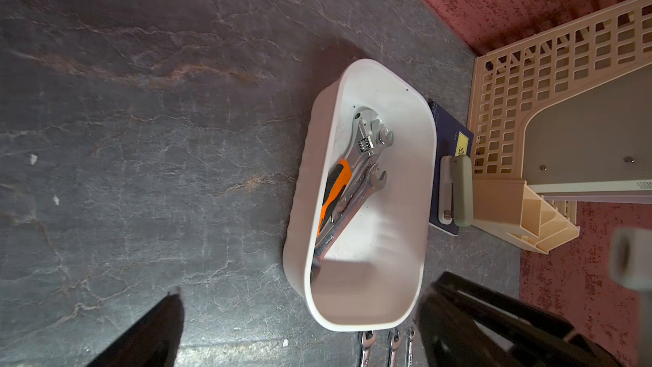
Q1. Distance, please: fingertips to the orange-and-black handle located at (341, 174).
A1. 20.8 centimeters.

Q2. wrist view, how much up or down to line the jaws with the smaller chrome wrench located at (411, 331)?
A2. Down by 29.1 centimeters.

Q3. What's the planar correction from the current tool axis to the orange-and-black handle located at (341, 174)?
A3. Right by 4.9 centimeters; down by 5.3 centimeters.

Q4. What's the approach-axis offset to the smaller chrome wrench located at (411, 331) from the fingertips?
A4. 16.5 centimeters.

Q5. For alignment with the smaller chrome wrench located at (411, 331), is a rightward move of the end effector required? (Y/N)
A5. Y.

